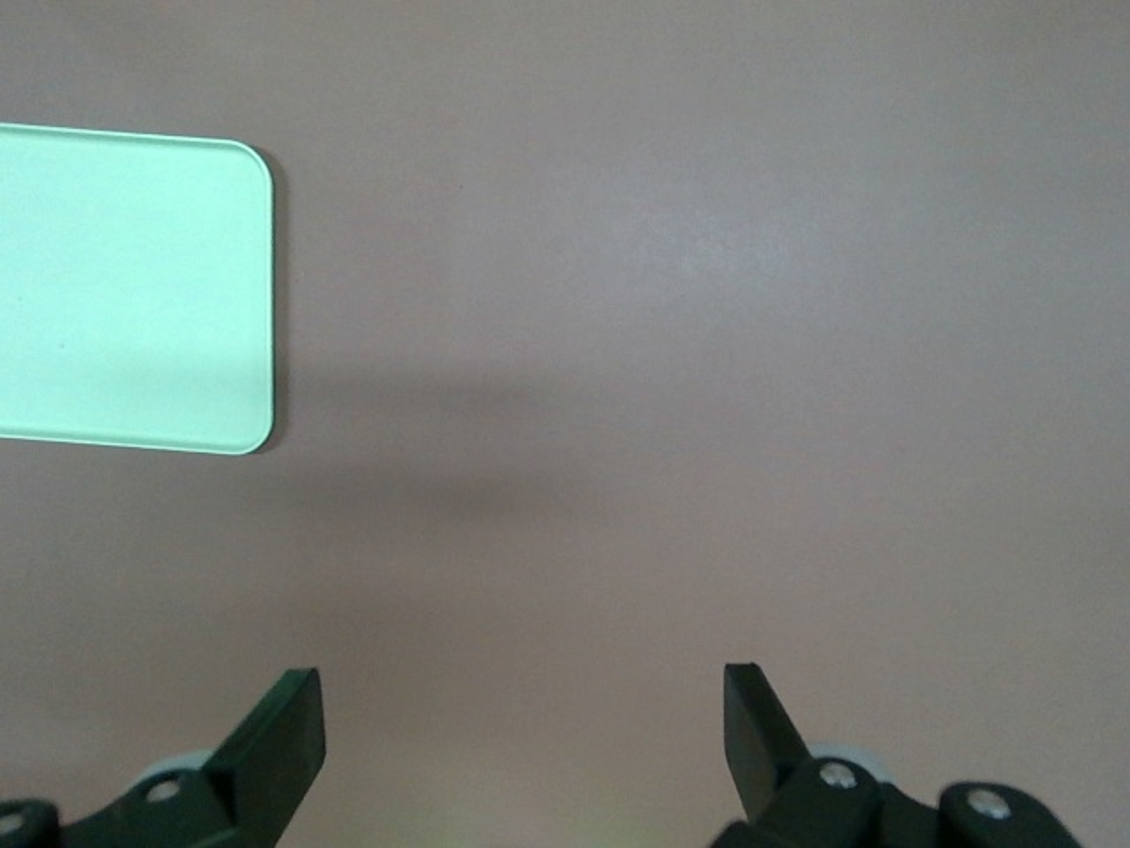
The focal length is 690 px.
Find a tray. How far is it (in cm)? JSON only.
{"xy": [138, 345], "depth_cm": 59.4}
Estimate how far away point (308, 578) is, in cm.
63.6
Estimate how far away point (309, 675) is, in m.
0.146
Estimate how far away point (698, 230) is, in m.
0.568
